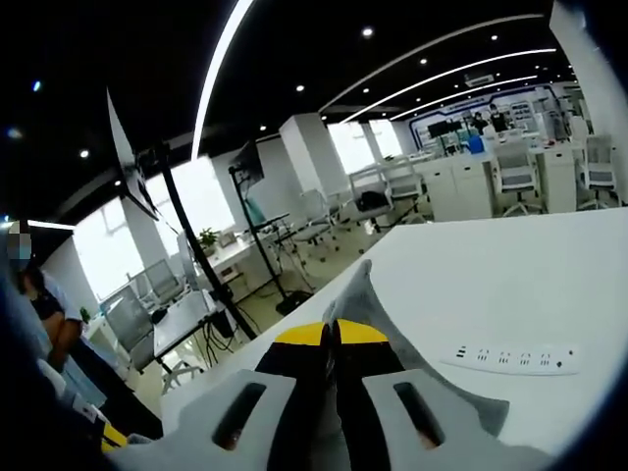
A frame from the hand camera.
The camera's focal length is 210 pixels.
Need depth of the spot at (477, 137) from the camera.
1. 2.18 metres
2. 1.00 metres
1
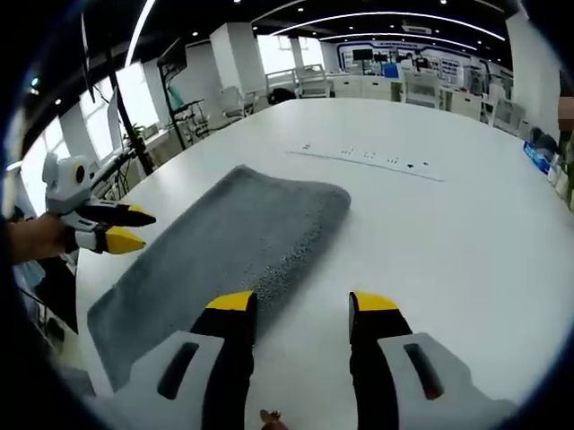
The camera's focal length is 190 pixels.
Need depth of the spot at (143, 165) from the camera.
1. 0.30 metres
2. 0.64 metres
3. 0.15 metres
2
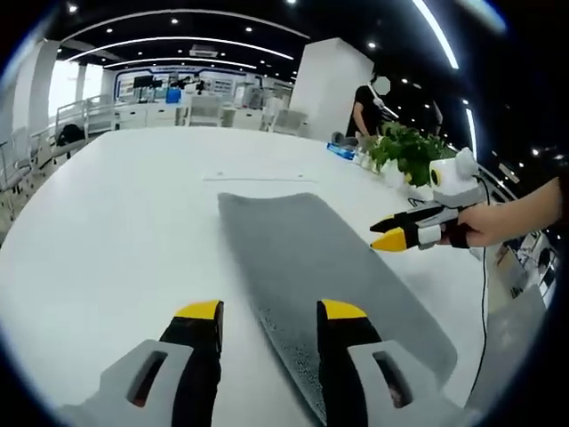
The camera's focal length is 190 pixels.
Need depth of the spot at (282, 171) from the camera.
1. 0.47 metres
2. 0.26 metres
1
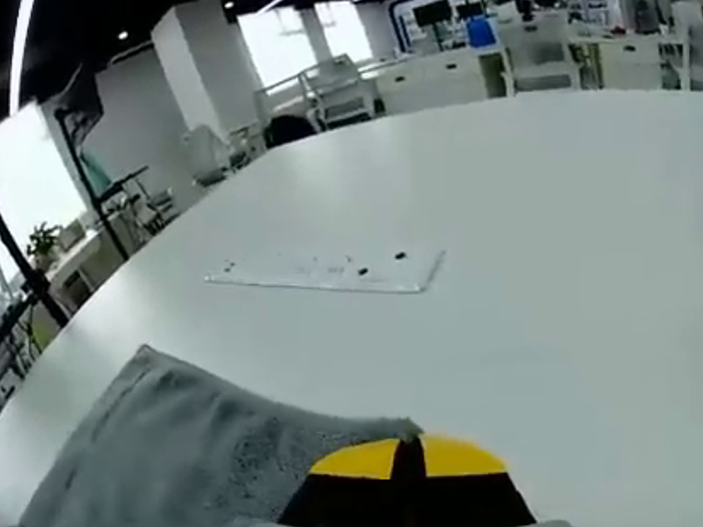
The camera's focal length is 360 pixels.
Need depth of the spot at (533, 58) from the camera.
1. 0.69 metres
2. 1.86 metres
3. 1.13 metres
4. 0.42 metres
2
